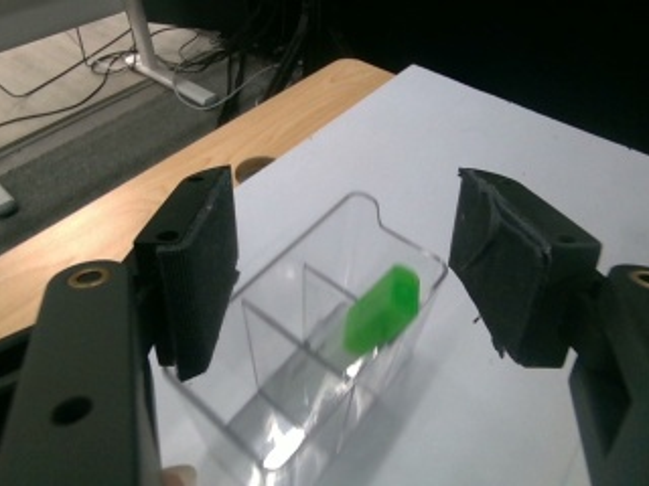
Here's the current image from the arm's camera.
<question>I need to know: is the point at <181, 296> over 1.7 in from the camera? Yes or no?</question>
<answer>yes</answer>
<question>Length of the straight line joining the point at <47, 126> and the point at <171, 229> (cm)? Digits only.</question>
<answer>176.4</answer>
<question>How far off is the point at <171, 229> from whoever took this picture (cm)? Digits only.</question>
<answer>8.4</answer>
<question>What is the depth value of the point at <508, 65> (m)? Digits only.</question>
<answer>1.087</answer>
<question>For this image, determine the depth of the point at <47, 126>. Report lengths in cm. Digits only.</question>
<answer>151.8</answer>
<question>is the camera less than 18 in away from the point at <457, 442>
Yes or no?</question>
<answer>yes</answer>
